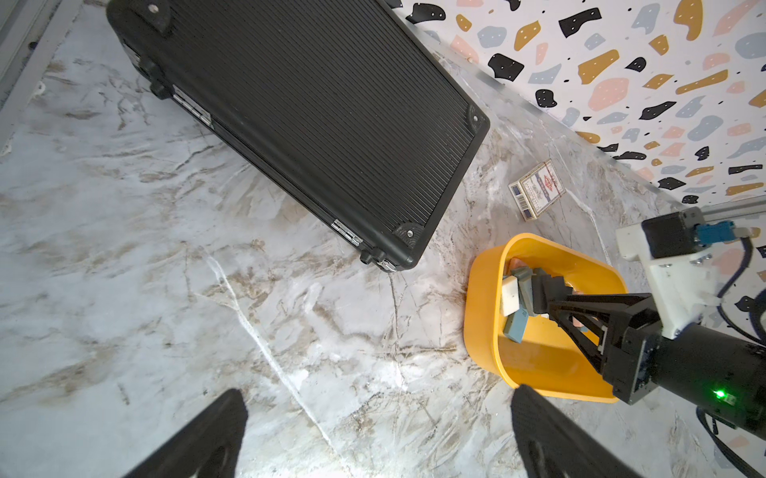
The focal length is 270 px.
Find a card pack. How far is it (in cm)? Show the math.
Position in the image: (536, 189)
Endpoints: (526, 174), (548, 206)
Apparent size = √((548 - 526)² + (206 - 174)²) = 39 px
Real size ≈ 5.6 cm
Depth = focal length · real size / apparent size = 270 · 5.6 / 39 = 38.8 cm
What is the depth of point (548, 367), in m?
0.379
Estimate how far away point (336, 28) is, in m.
0.253
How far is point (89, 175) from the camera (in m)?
0.219
